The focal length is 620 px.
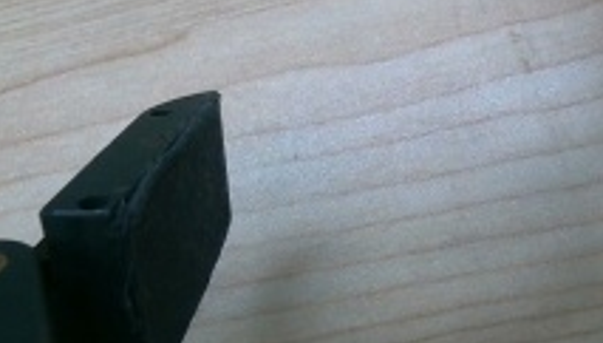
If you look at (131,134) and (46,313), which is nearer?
(46,313)

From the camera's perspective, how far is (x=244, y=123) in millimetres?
129

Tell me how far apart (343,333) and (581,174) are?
0.054m

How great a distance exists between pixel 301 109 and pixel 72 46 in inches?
2.16

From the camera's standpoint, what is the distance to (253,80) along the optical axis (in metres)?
0.132

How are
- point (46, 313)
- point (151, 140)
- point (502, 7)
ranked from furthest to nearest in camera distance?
point (502, 7), point (151, 140), point (46, 313)

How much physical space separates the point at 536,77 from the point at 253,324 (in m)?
0.073

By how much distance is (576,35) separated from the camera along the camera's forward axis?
12.2 cm

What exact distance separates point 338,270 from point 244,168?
2.8 cm

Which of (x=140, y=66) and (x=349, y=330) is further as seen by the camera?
(x=140, y=66)

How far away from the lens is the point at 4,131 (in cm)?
13.8

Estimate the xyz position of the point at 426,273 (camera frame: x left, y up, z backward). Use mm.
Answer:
(-23, -19, -111)

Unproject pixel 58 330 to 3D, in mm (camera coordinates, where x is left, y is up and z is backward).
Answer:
(24, -16, -67)

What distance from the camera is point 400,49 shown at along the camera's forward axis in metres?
0.128

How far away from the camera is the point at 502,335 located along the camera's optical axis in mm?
104

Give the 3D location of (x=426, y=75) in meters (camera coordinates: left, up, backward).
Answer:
(-0.026, 0.020, -0.125)

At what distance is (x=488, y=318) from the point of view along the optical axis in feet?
0.347

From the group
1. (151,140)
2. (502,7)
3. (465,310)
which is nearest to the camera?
(151,140)

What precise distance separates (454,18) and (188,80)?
5.9 cm

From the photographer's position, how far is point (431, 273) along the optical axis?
111 mm

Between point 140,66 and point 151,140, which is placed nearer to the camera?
point 151,140

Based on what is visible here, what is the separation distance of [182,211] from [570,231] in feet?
0.228

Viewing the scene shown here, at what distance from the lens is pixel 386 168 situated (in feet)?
0.392
